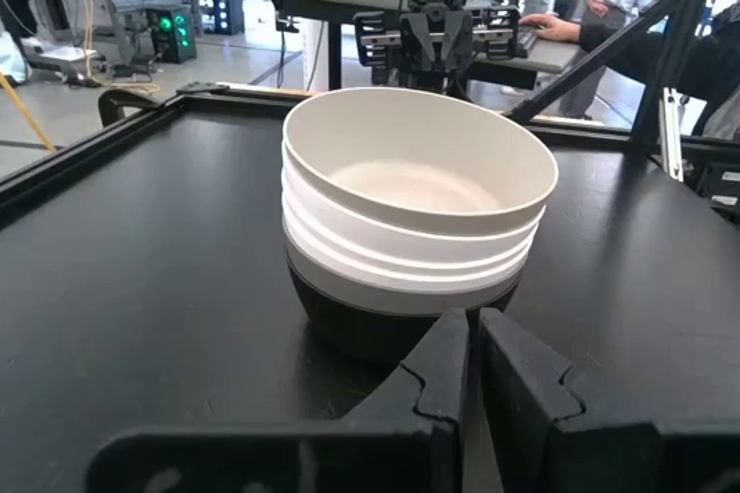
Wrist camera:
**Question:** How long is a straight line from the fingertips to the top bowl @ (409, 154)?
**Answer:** Approx. 9.9 in

